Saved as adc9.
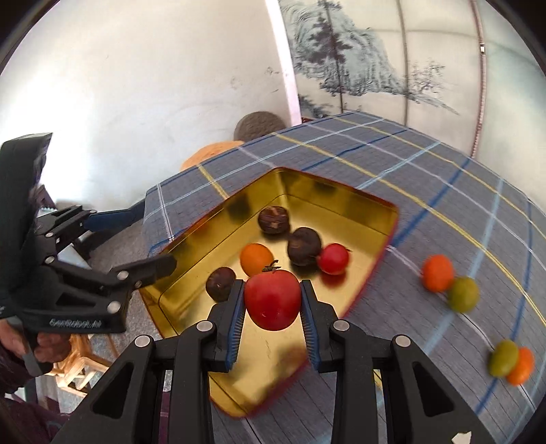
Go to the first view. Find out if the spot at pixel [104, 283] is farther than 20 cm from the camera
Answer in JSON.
{"answer": false}
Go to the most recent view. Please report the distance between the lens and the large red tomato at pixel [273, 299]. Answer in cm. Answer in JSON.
{"answer_cm": 9.8}
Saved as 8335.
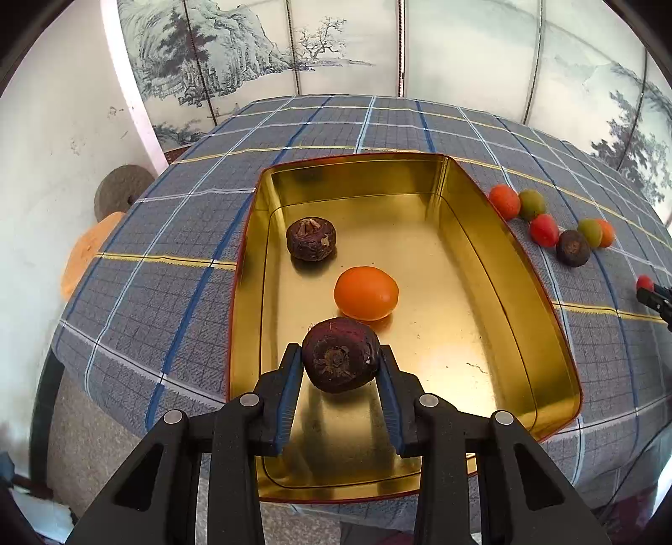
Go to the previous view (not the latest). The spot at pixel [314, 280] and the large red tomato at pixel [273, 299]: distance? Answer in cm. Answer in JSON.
{"answer_cm": 11.8}
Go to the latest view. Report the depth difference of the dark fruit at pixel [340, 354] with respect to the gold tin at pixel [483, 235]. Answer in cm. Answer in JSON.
{"answer_cm": -6.9}
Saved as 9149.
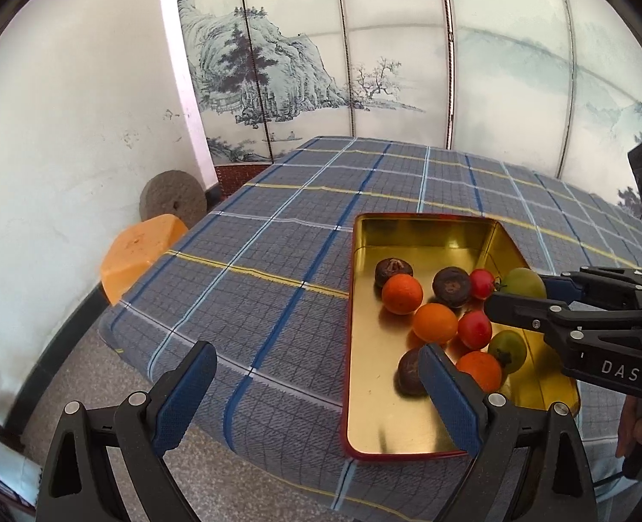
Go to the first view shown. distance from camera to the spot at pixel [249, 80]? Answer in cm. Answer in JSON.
{"answer_cm": 134.7}
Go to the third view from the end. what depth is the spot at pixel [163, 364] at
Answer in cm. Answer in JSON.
{"answer_cm": 5.9}
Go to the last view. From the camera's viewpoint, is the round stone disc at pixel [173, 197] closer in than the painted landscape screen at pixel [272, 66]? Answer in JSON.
{"answer": false}
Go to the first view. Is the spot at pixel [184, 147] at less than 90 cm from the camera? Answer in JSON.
{"answer": false}
